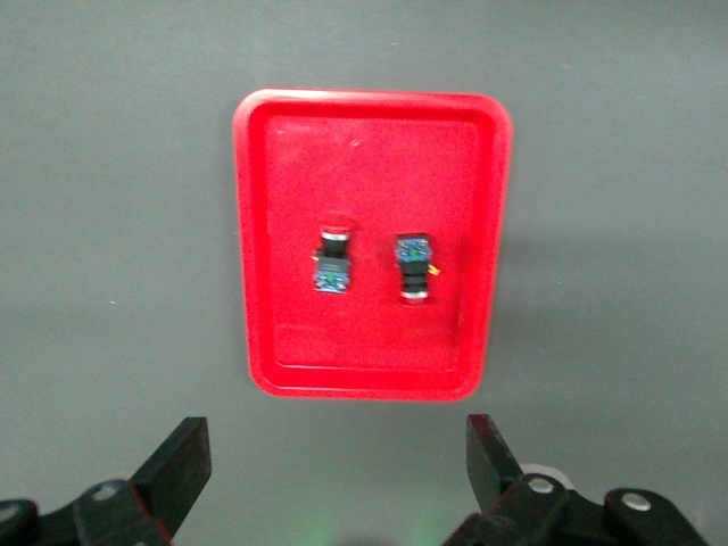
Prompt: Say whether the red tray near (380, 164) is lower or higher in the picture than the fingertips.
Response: Higher

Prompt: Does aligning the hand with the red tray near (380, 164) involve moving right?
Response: Yes

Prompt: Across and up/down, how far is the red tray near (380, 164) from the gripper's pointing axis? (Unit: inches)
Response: Right 0.9 inches, up 6.0 inches

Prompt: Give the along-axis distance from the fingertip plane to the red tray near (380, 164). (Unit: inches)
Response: Approx. 12.0 inches

